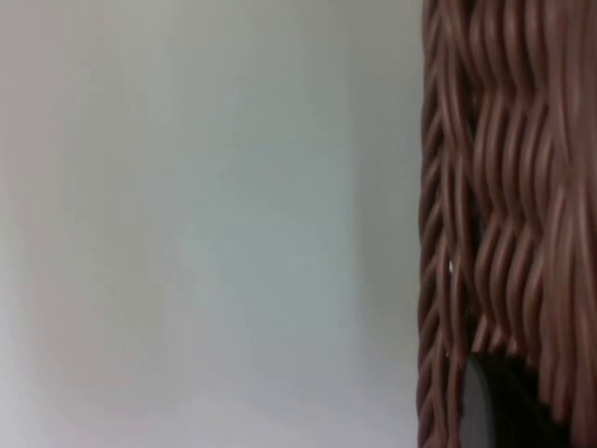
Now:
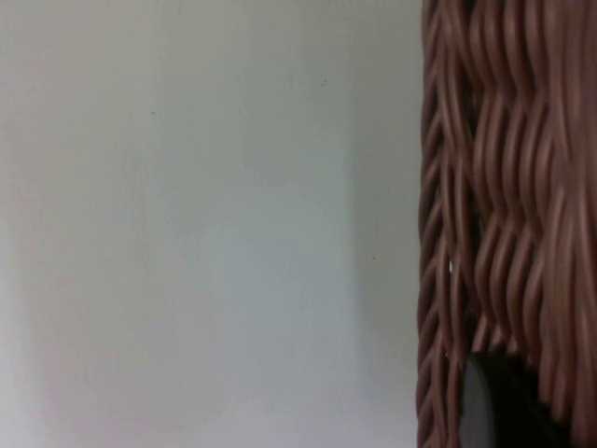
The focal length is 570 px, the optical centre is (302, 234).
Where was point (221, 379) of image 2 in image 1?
[220, 413]
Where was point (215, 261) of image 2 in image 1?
[216, 302]
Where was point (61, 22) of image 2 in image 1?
[79, 85]
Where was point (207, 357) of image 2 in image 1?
[207, 392]
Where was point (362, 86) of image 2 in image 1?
[358, 137]
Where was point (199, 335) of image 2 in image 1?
[200, 371]
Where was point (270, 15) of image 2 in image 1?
[272, 74]
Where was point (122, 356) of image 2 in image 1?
[128, 391]
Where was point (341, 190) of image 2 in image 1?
[338, 234]
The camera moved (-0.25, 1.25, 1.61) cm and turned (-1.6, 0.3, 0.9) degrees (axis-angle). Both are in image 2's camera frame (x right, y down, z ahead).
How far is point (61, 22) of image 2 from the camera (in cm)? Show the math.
Match in image 1: (79, 85)
Lens distortion: small
Without the rotation = (79, 85) rotated by (1.6, -0.3, -0.9) degrees = (71, 71)
Disparity in y = 71 - 22 = 49 px
Pixels from centre = 71 - 234 = -163 px
Depth = (focal length × move down - pixels from centre × move ahead) / disparity = (570 × 1.25 - (-163) × 1.61) / 49 = (712.5 - (-262.43)) / 49 = 974.93 / 49 = 19.9 cm
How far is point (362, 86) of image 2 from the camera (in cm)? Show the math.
Match in image 1: (358, 137)
Lens distortion: small
Without the rotation = (358, 137) rotated by (1.6, -0.3, -0.9) degrees = (354, 120)
Disparity in y = 120 - 86 = 34 px
Pixels from centre = 120 - 234 = -114 px
Depth = (focal length × move down - pixels from centre × move ahead) / disparity = (570 × 1.25 - (-114) × 1.61) / 34 = (712.5 - (-183.54)) / 34 = 896.04 / 34 = 26.4 cm
